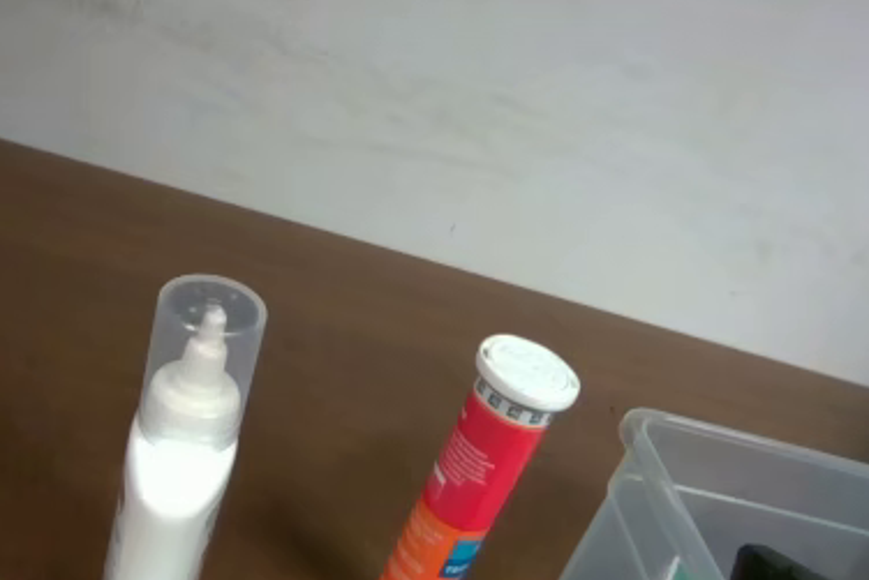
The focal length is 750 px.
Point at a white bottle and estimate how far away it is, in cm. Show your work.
Location: (213, 313)
Edge pixels: (125, 475), (220, 496)
Size in the image = √((220 − 125)² + (496 − 475)²) = 97 px
Actual size ≈ 2.6 cm
Depth = focal length × actual size / size in the image = 750 × 2.6 / 97 = 20.1 cm
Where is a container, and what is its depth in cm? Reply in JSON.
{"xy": [717, 488], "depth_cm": 32.7}
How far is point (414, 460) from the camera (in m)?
0.41
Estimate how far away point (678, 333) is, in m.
0.69
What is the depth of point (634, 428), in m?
0.31
